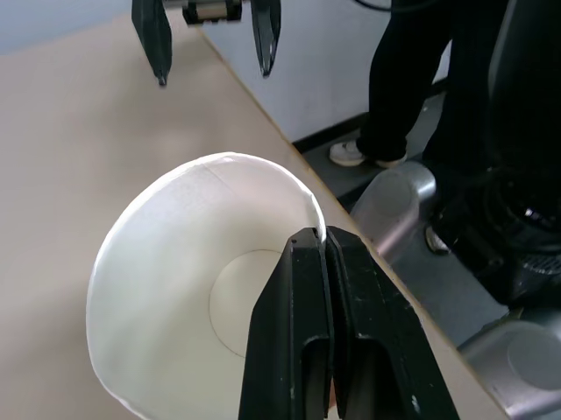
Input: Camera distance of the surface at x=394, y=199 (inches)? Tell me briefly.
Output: The range from the camera to the surface at x=394, y=199 is 17.7in.
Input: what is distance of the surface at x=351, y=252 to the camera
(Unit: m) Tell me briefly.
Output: The surface at x=351, y=252 sits 0.075m from the camera.
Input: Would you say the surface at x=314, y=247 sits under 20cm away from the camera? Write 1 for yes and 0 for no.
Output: 1
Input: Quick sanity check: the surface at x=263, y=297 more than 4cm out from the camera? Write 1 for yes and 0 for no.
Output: 1
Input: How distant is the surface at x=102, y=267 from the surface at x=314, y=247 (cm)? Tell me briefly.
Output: Straight-line distance, the surface at x=314, y=247 to the surface at x=102, y=267: 6.8cm.
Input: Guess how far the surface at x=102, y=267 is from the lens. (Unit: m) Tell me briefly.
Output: From the viewpoint of this photo, the surface at x=102, y=267 is 0.105m away.
